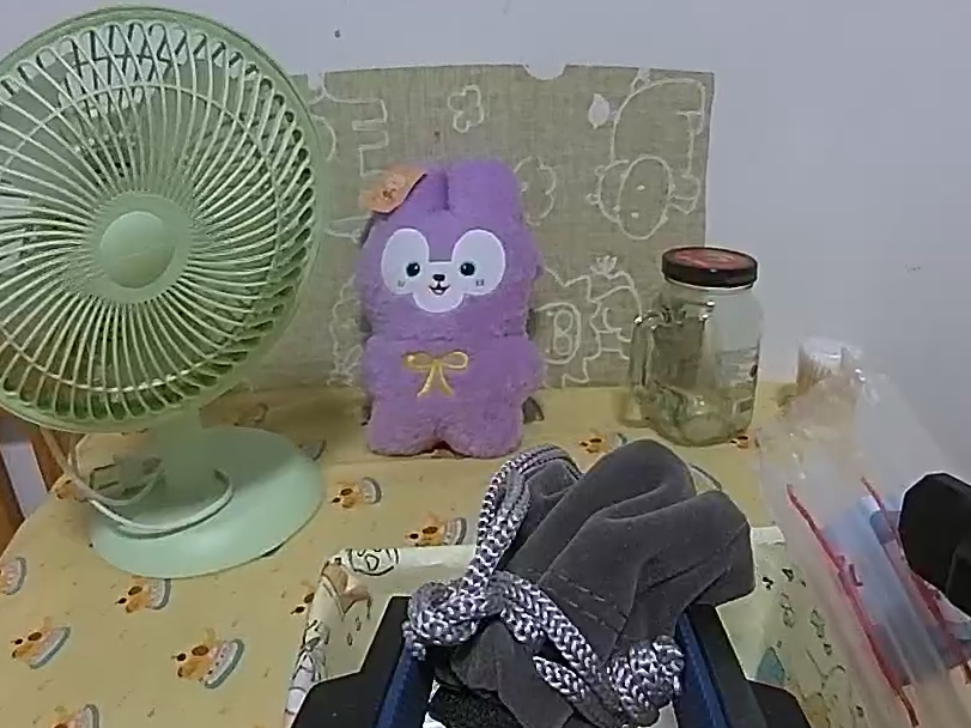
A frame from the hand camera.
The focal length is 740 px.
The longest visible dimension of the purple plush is 22 cm.
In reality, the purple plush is 12 cm wide.
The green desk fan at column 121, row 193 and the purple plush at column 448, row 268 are 26 cm apart.
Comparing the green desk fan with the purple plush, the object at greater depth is the purple plush.
